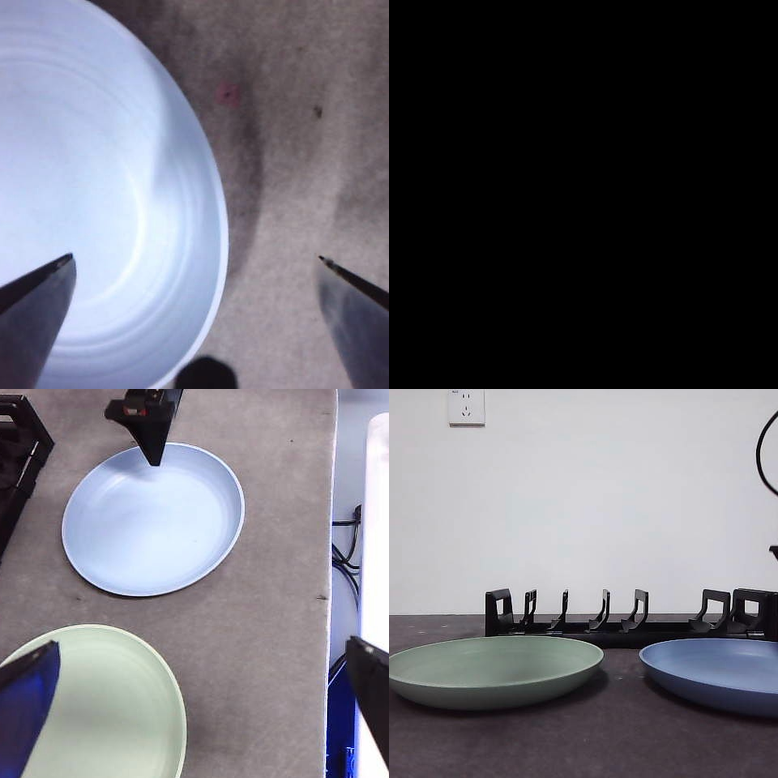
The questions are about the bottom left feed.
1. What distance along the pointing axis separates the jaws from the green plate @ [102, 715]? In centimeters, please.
roughly 20 centimeters
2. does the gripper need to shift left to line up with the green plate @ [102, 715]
yes
